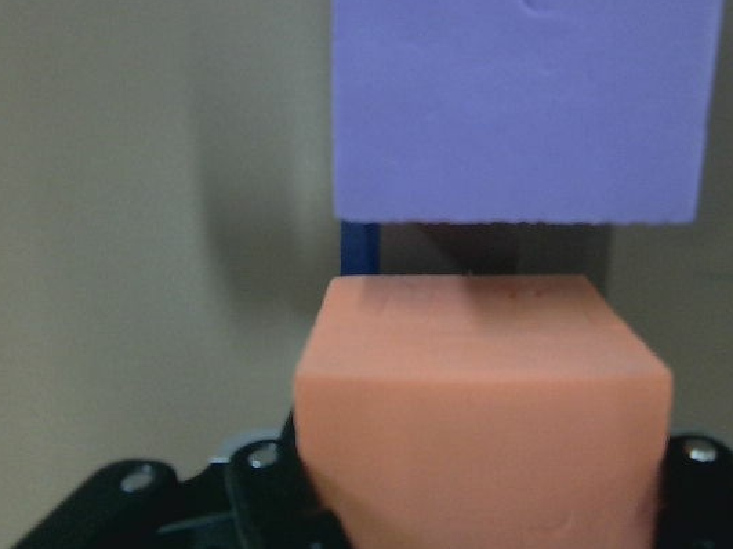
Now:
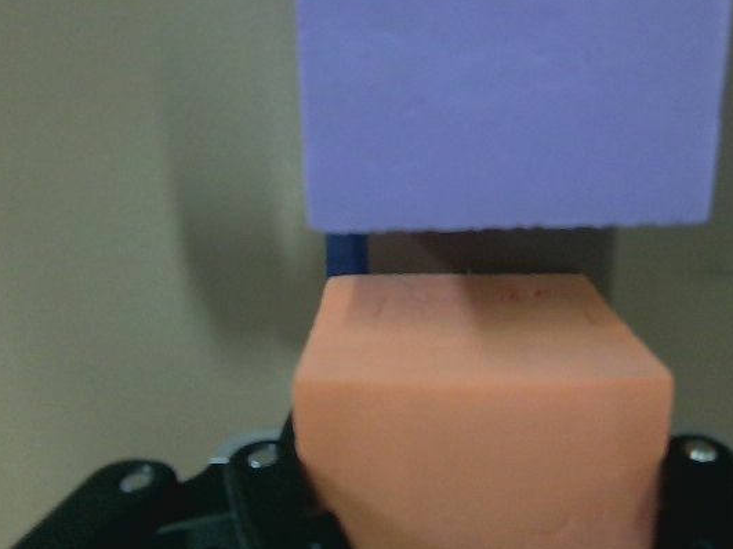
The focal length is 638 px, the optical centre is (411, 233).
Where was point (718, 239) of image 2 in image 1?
[707, 242]
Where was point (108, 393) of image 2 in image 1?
[131, 372]
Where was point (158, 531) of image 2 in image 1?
on the gripper
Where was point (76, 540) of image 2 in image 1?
on the gripper
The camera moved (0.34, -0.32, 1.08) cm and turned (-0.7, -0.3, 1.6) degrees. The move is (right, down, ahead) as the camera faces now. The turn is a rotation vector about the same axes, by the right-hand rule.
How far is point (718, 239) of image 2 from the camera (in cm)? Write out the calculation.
Match in image 1: (707, 242)
Lens distortion: small
With the camera's turn undone = (707, 242) rotated by (0.7, 0.3, -1.6) degrees = (711, 226)
Parallax in y = 226 - 239 = -13 px
Pixels from centre = 226 - 233 = -7 px
Depth = (focal length * move down - pixels from centre * move ahead) / parallax = (638 * (-0.32) - (-7) * 1.08) / (-13) = (-204.16 - (-7.56)) / (-13) = -196.6 / (-13) = 15.1 cm
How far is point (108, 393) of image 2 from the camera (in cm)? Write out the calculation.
Match in image 1: (131, 372)
Lens distortion: small
With the camera's turn undone = (131, 372) rotated by (0.7, 0.3, -1.6) degrees = (140, 371)
Parallax in x = 140 - 108 = 32 px
Pixels from centre = 140 - 411 = -271 px
Depth = (focal length * move right - pixels from centre * move ahead) / parallax = (638 * 0.34 - (-271) * 1.08) / 32 = (216.92 - (-292.68)) / 32 = 509.6 / 32 = 15.9 cm
